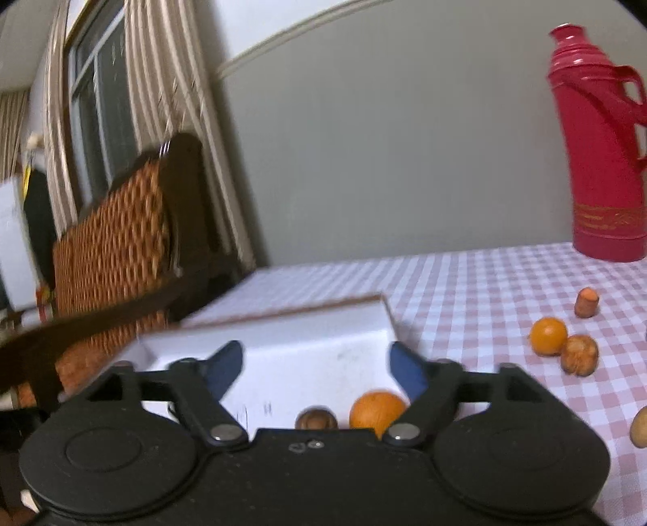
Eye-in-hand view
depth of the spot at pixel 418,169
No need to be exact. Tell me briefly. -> Looking through the camera, the spot at pixel 418,169 is about 21 inches away.
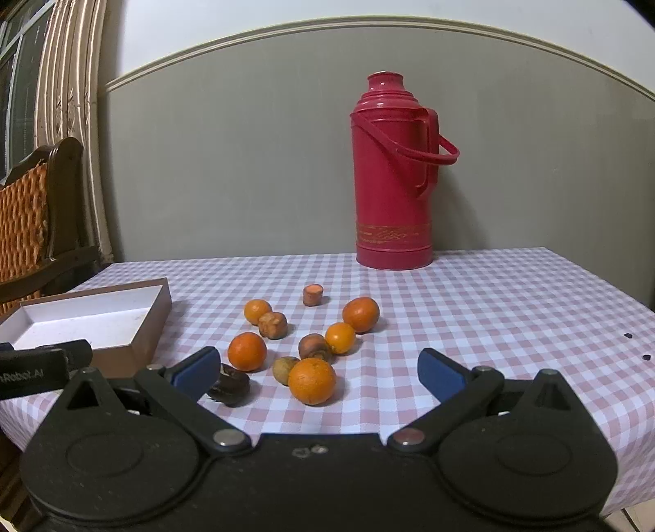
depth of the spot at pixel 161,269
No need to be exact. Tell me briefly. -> Looking through the camera, the spot at pixel 161,269 is about 26 inches away.
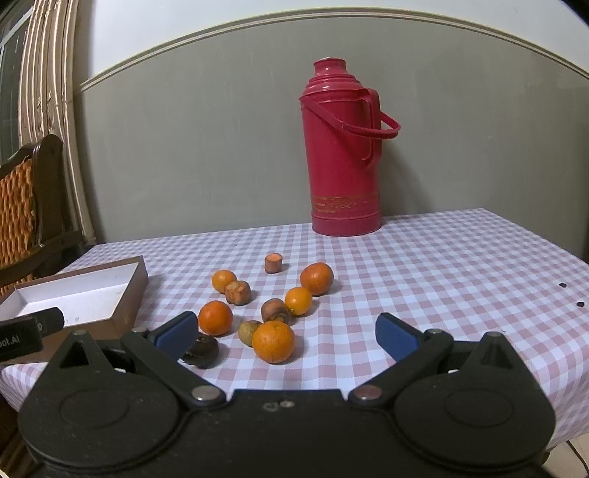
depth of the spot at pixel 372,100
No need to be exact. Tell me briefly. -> Looking through the camera, the spot at pixel 372,100 is about 17 inches away.
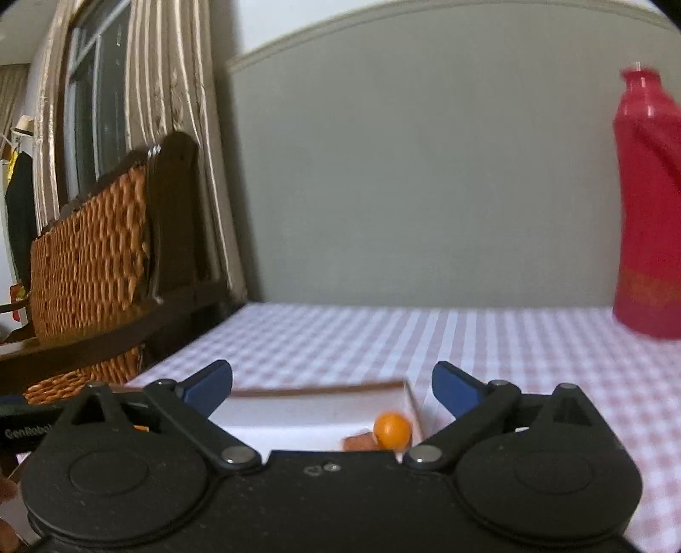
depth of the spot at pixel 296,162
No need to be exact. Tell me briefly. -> Looking through the camera, the spot at pixel 296,162 is about 23 inches away.
